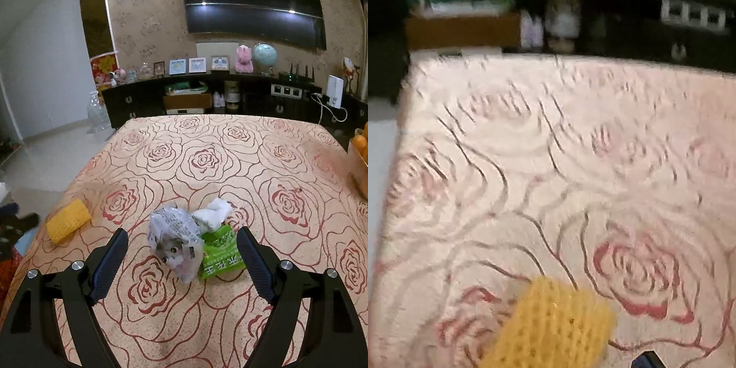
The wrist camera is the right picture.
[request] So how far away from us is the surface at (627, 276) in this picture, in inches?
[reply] 9.1
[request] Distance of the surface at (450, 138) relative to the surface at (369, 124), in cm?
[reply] 95.8
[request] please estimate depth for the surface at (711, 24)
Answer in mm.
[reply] 1246
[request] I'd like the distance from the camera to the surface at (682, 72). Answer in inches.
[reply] 21.9
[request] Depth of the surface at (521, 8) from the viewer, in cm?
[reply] 130.0
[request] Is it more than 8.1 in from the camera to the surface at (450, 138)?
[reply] yes
